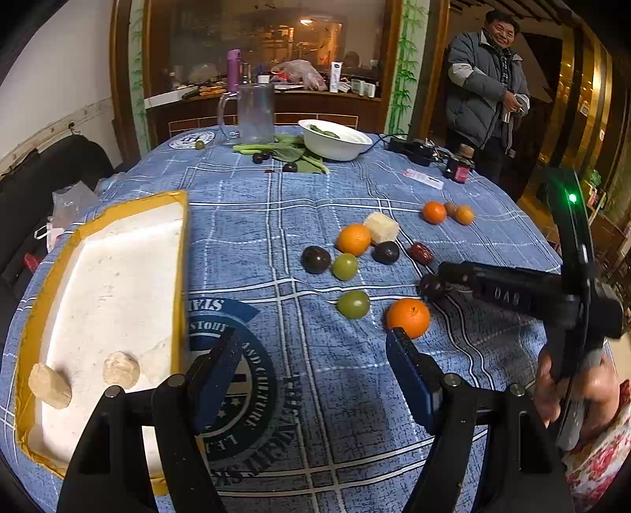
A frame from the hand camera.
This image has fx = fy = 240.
For the dark fruit at (316, 259), the width is 2.8 centimeters.
In this image, the depth of the yellow-rimmed tray at (112, 291) is roughly 18.9 centimeters.
Out of the dark fruit at (316, 259) and the bowl at (351, 143), closest to the camera is the dark fruit.
